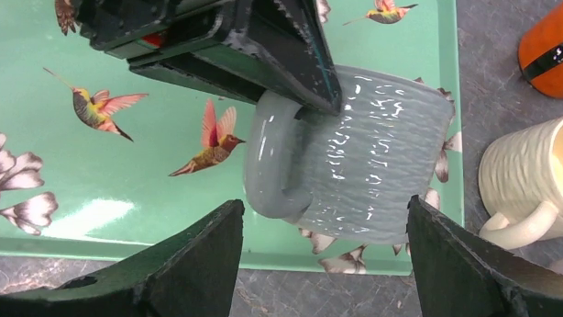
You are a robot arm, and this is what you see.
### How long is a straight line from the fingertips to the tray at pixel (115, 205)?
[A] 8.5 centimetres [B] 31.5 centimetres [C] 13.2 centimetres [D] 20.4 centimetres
D

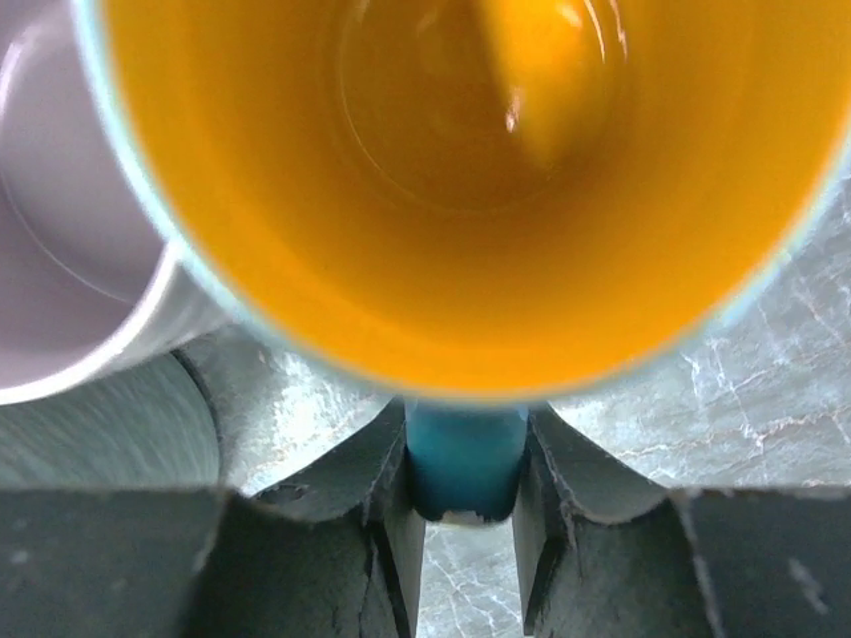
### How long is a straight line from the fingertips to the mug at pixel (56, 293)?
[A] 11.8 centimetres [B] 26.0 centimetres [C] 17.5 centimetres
A

